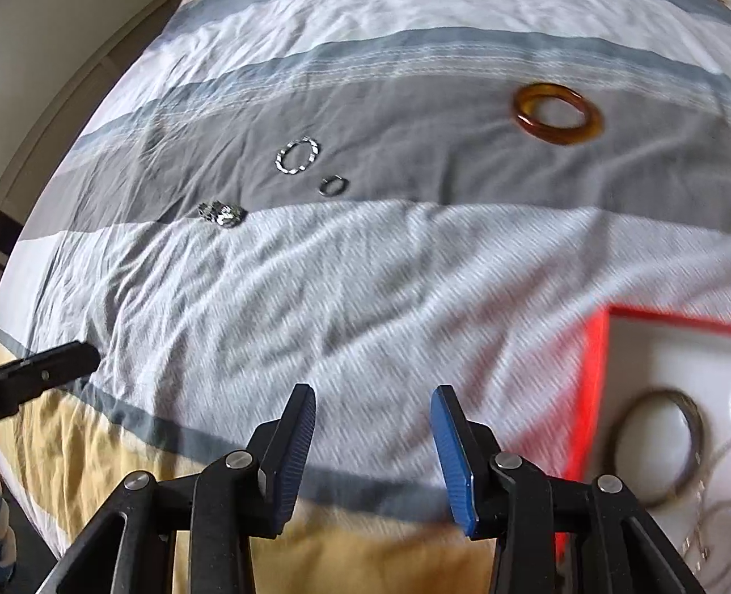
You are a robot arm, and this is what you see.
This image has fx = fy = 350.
### Figure out whether point (528, 112) or the red-rimmed white tray located at (598, 371) is nearer the camera.
The red-rimmed white tray located at (598, 371)

### Point (529, 304) closer than point (127, 135)? (yes/no)
Yes

### what depth is point (436, 278) at
No need to be exact.
About 21 cm

### Which has more distance from the camera: point (300, 359) or point (204, 106)?
Point (204, 106)

### Range to point (265, 490)? No need to be exact.
About 7 cm

### I'd like to know the distance between point (204, 106) and the red-rimmed white tray located at (598, 371). No need to be exact.
About 50 cm

